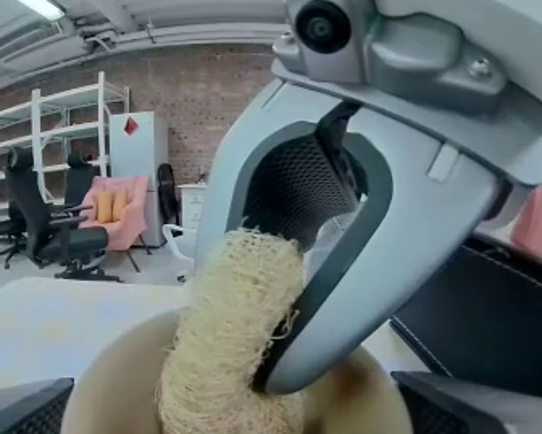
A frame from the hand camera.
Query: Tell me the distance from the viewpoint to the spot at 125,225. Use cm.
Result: 190.2 centimetres
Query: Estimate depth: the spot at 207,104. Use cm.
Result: 295.8 centimetres
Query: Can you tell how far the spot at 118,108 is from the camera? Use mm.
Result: 2811 millimetres
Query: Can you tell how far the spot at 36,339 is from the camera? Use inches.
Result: 5.2 inches
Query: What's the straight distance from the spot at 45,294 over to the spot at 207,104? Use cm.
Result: 320.0 centimetres
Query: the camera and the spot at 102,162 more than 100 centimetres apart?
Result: yes
